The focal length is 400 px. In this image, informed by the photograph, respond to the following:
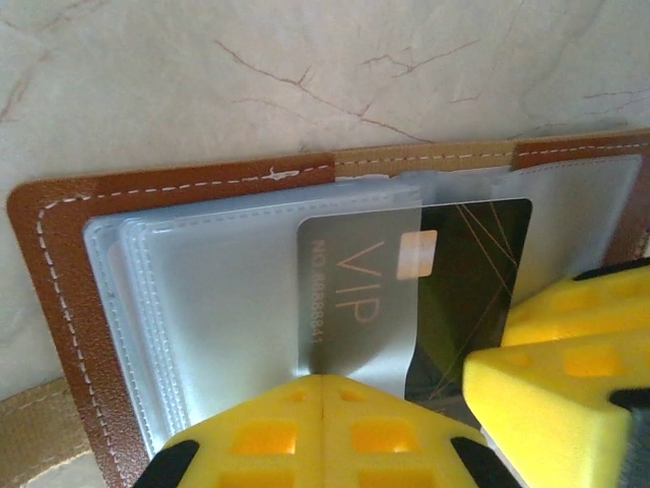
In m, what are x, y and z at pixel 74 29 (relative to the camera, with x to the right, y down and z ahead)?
(-0.037, -0.033, 0.060)

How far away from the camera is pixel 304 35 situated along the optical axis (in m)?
0.072

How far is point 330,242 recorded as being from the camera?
3.14 inches

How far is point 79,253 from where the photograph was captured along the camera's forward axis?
6.9cm

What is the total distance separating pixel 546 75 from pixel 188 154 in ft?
0.277

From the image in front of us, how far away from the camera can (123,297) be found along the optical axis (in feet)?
0.239

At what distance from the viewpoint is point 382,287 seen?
8.7cm

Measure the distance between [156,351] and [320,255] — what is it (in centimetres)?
3.8

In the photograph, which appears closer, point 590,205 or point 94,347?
point 94,347

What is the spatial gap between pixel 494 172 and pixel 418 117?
0.022m

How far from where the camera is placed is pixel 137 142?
2.73 inches

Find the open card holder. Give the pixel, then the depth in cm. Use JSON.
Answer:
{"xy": [56, 264], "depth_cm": 6.9}

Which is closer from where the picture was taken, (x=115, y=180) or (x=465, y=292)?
(x=115, y=180)

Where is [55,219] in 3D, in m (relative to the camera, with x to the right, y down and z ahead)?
(-0.044, -0.004, 0.067)

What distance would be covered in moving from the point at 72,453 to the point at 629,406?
0.111 m

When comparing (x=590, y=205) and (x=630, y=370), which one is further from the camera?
(x=590, y=205)

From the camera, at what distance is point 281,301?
82 millimetres

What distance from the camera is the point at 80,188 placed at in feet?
0.220
